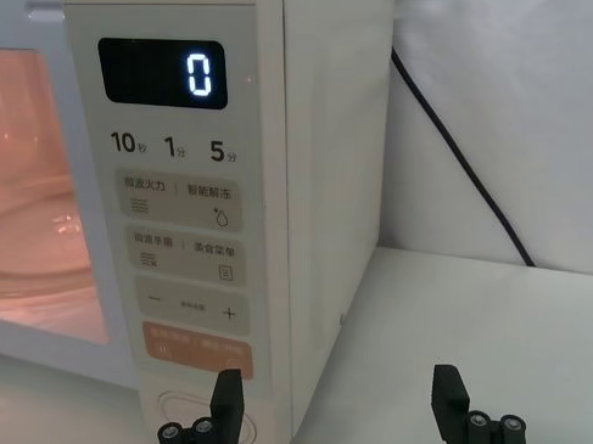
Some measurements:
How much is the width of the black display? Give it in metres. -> around 0.024 m
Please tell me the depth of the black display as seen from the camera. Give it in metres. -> around 0.177 m
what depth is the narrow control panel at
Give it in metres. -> around 0.201 m
